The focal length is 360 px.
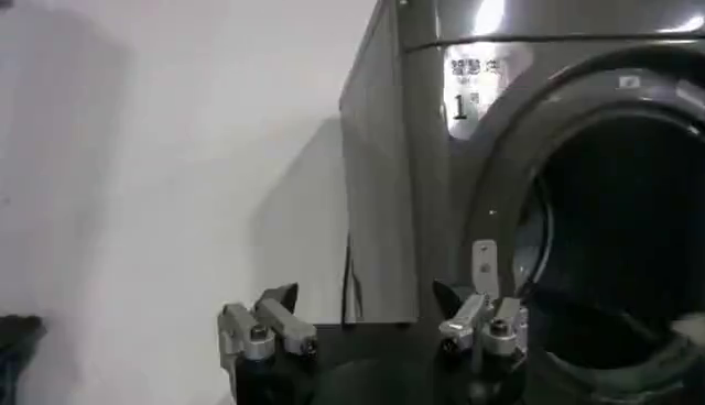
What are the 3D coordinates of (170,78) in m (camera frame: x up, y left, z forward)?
(0.381, 0.543, 1.071)

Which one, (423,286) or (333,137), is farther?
(333,137)

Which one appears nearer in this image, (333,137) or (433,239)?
(433,239)

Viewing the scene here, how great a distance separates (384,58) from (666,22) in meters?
0.37

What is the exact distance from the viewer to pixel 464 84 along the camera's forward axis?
1.524ft

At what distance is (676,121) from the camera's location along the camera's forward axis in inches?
20.92

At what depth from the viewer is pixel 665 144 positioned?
1.885ft

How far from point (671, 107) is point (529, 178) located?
0.24 meters

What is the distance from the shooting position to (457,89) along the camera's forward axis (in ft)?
1.52

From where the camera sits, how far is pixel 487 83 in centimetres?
46.7

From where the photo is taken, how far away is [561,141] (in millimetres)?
502

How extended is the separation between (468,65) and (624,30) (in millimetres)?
215

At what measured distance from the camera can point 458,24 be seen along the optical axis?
1.509 ft

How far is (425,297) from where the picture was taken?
0.48 m

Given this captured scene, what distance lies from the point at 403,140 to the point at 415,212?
0.10 metres

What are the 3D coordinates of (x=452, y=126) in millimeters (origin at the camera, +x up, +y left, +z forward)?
(105, -127, 468)

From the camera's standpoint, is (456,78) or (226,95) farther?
(226,95)

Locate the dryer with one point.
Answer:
[441,143]
